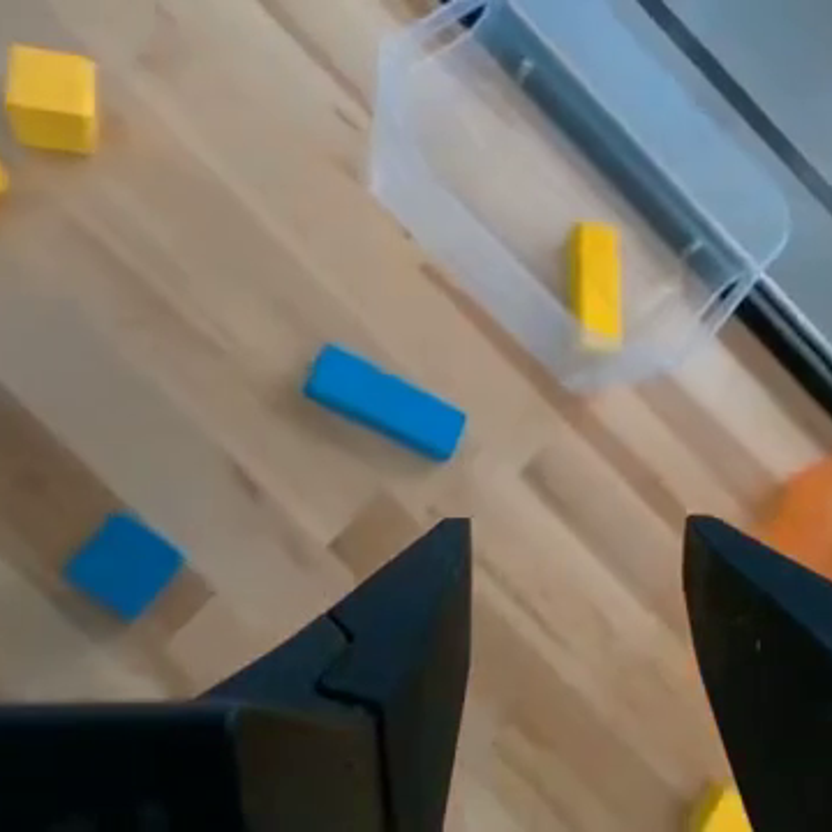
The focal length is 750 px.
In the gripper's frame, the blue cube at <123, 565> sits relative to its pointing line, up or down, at 94 millimetres down.
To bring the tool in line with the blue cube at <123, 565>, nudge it left.
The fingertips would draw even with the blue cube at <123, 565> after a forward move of 146 millimetres.
